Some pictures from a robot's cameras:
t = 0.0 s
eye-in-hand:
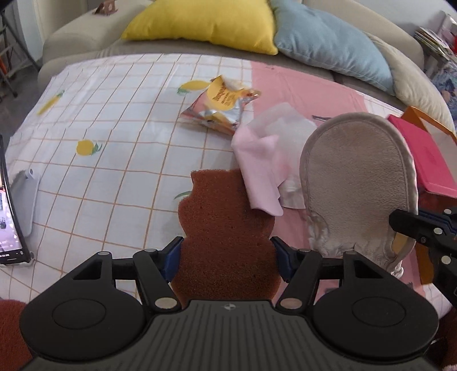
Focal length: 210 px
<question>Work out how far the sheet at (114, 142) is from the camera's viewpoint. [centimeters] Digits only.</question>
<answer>27.5</answer>
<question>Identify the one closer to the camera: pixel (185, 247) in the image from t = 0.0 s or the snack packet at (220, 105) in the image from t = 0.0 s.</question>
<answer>pixel (185, 247) in the image from t = 0.0 s</answer>
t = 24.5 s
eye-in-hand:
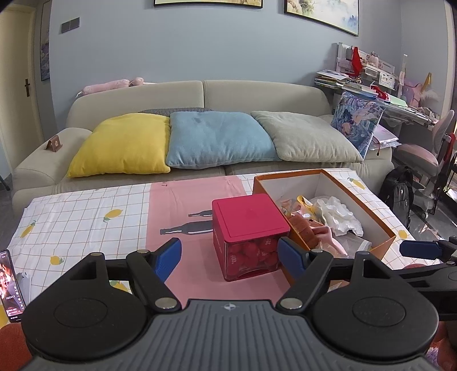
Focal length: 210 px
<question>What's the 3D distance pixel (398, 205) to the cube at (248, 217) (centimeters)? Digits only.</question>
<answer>98.5</answer>
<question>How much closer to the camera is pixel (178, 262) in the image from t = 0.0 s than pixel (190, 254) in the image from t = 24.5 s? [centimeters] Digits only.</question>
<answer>32.0</answer>
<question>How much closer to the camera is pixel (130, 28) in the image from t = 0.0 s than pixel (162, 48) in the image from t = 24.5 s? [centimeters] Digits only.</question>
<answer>77.5</answer>
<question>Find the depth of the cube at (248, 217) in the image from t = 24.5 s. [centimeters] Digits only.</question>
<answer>38.3</answer>
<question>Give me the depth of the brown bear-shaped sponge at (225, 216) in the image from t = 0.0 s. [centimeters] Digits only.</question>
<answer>15.0</answer>
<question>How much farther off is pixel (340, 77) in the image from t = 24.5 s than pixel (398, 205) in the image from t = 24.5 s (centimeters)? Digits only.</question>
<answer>45.2</answer>
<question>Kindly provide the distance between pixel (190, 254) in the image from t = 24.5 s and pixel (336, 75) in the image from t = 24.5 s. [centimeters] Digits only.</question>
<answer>168.7</answer>
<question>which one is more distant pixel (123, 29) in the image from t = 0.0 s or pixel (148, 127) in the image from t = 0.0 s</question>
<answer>pixel (123, 29) in the image from t = 0.0 s</answer>
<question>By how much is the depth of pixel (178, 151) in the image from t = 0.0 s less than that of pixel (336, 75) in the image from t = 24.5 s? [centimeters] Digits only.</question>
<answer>108.1</answer>
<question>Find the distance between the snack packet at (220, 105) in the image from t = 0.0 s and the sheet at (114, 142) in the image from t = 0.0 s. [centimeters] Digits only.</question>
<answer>16.4</answer>
